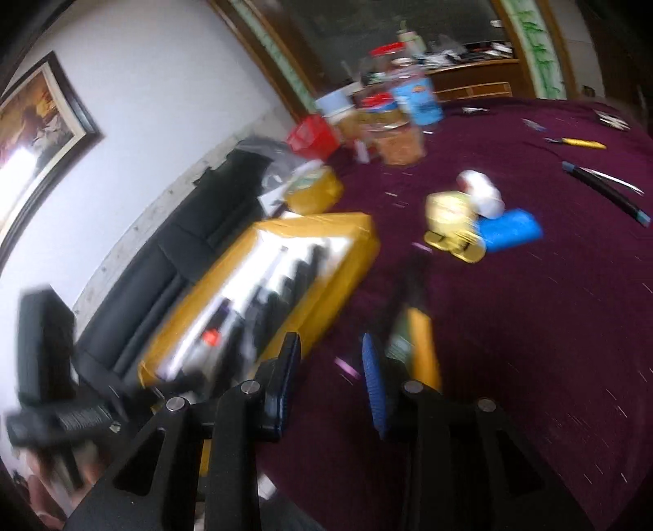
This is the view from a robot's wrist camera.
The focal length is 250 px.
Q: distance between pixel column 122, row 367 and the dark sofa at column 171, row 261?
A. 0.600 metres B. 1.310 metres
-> A.
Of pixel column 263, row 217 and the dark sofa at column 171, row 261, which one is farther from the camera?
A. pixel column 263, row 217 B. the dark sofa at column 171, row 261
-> A.
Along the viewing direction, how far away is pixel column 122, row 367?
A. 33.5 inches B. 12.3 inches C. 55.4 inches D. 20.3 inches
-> A.
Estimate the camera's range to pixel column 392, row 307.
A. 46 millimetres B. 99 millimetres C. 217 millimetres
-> C.
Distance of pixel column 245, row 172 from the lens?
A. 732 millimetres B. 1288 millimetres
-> B.
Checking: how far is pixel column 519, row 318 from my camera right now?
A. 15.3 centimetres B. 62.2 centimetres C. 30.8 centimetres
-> A.
